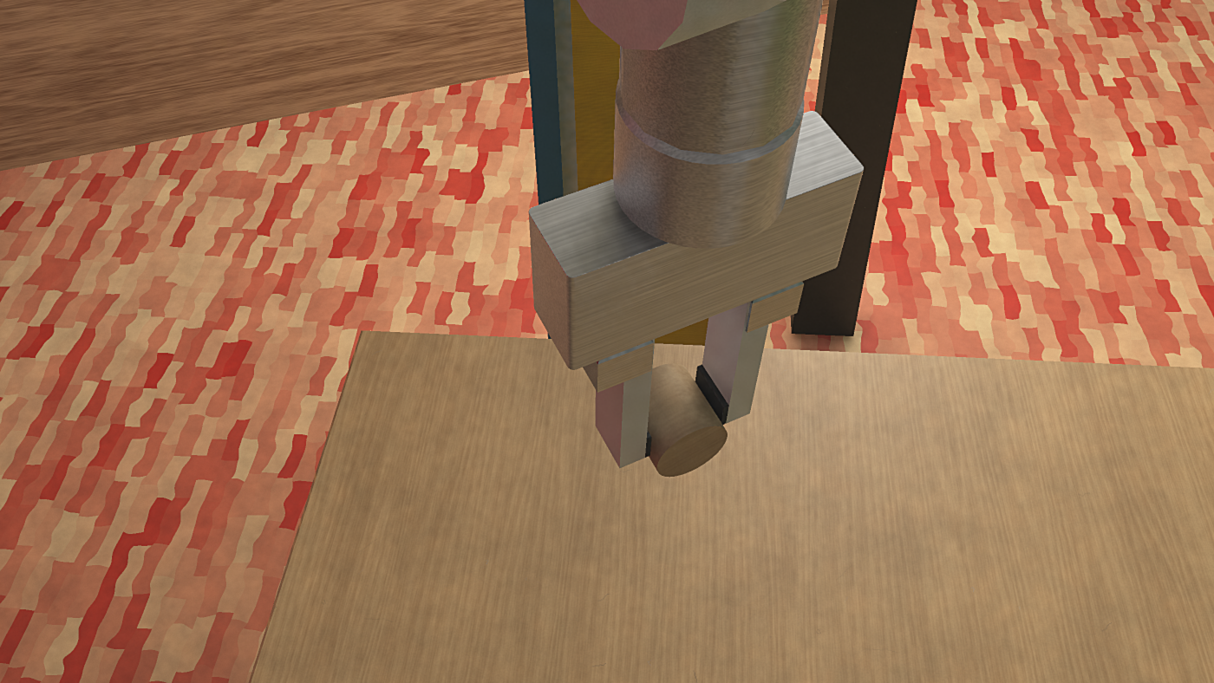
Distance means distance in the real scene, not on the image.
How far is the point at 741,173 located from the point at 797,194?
4.7 centimetres

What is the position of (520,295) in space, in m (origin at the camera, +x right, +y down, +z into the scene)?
(-0.153, -0.082, 2.078)

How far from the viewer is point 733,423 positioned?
0.693 metres

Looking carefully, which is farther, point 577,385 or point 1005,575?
point 577,385

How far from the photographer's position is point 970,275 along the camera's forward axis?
209.8cm

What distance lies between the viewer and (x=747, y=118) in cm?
31.0

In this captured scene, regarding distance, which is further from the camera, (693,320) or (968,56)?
(968,56)

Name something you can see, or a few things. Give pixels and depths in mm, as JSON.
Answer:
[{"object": "cylinder", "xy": [681, 422], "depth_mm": 458}]

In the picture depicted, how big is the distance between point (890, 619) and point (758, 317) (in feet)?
0.820

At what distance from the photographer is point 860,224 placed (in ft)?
5.955

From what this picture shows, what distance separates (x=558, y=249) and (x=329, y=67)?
2.223 meters

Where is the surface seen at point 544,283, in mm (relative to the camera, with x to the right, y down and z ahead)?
(-20, -18, 374)

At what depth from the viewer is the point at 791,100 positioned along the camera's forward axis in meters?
0.316

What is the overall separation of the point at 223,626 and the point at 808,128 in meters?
1.441

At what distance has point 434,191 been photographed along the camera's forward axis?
7.520ft

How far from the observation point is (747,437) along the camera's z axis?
2.247ft

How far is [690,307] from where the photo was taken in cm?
38.8

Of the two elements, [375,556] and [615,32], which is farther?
[375,556]
